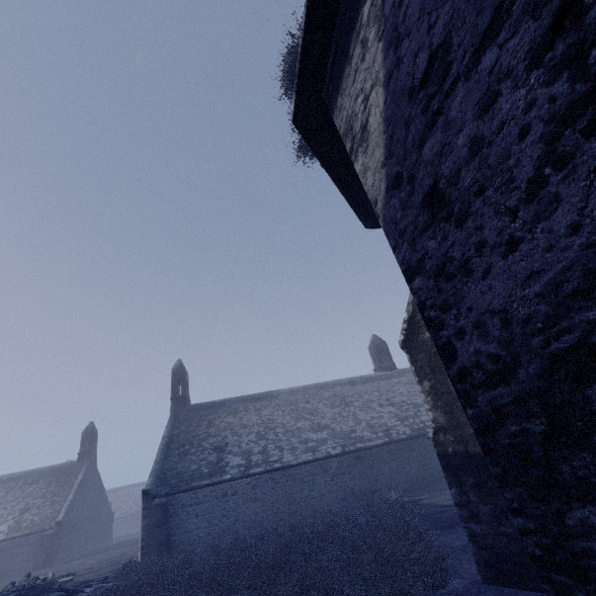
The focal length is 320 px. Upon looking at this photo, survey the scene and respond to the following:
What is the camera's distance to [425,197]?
298 cm

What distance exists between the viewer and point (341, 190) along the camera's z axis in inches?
268

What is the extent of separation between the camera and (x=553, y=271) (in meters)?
1.90

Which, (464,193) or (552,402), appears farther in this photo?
(464,193)

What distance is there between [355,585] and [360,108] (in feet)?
24.1

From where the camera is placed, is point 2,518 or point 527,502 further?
point 2,518

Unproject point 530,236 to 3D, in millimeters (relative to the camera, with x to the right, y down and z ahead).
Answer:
(1490, -392, 2020)

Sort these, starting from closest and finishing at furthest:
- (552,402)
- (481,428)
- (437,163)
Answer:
1. (552,402)
2. (481,428)
3. (437,163)

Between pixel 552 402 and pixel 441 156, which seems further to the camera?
pixel 441 156

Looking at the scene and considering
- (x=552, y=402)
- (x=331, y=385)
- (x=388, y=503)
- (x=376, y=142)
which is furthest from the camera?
(x=331, y=385)

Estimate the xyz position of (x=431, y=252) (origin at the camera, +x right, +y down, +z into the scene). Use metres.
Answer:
(1.26, -0.43, 2.98)

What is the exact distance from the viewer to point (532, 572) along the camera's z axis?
4.42 metres

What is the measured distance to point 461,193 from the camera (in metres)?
2.55

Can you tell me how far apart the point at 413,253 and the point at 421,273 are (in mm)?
235

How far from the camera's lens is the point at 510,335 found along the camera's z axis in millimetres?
2236

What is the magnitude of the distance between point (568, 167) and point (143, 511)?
21.8m

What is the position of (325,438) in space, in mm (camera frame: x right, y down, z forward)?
(1890, 9512, 21395)

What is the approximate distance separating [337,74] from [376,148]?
68.1 inches

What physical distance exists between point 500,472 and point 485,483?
3399 millimetres

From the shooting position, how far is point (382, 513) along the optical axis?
36.2 feet

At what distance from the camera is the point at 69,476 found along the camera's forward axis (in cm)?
3419

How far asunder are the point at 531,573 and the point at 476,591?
0.90 meters

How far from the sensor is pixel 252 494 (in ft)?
60.1
